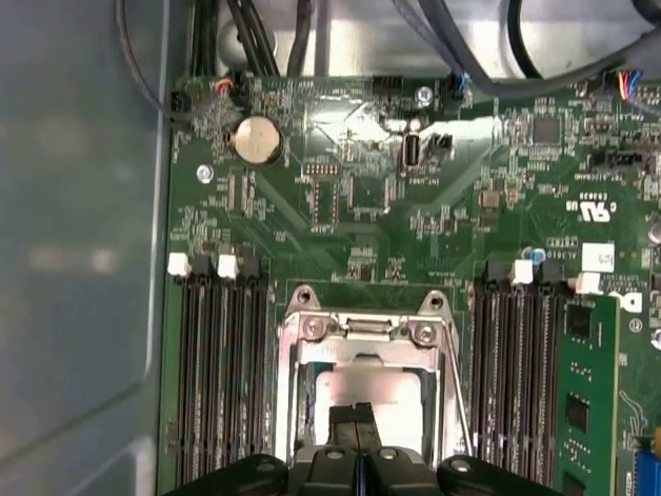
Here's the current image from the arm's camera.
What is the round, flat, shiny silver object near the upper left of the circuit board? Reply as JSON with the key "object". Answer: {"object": "coin cell battery"}
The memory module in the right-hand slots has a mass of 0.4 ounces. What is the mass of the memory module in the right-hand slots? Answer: The memory module has a mass of 0.4 ounces.
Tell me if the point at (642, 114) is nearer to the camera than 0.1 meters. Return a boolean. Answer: false
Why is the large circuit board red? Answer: It isn't red; it's green.
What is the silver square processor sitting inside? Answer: The processor is sitting inside a metal socket frame on the circuit board.
